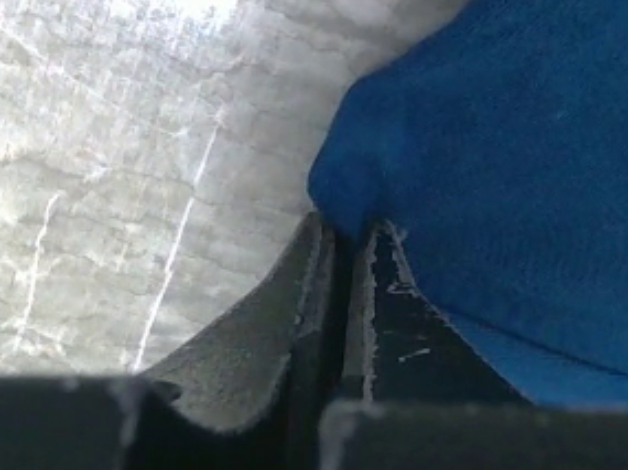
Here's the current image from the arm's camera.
Question: Please report the distance between the lens and pixel column 232, row 69.
Answer: Around 0.137 metres.

Question: does pixel column 613, row 457 sit further than 0.05 metres away from the lens
(yes/no)
Answer: No.

Question: how far is it pixel column 139, row 184 to pixel column 585, row 168
Answer: Close to 0.075 metres.

Question: Depth of pixel column 585, row 168 from the viewer?
Answer: 0.139 metres from the camera.

